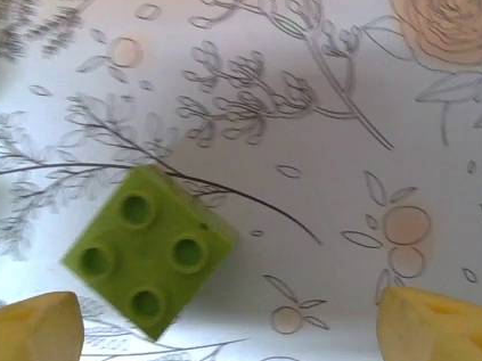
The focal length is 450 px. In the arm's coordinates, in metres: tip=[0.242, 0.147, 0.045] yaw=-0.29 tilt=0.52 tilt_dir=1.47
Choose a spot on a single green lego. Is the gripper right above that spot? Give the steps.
Single green lego: pixel (150, 249)
Going straight down, the gripper lands at: (241, 274)
Offset right in the picture ≈ -0.021 m
Offset up in the picture ≈ 0.010 m
Picture right, in the arm's axes = (cos(yaw), sin(yaw)) = (cos(-0.29), sin(-0.29)) = (0.958, -0.286)
Picture up, in the arm's axes = (-sin(yaw), cos(yaw)) = (0.286, 0.958)
Move = offset right × picture right + offset up × picture up = -0.021 × (0.958, -0.286) + 0.010 × (0.286, 0.958) = (-0.017, 0.016) m
Goal = tip + move = (0.242, 0.147) + (-0.017, 0.016) = (0.225, 0.163) m
Length of the move = √((-0.017)² + 0.016²) = 0.023 m
Lined up (within 0.02 m)? 0.023 ≥ 0.02, so no
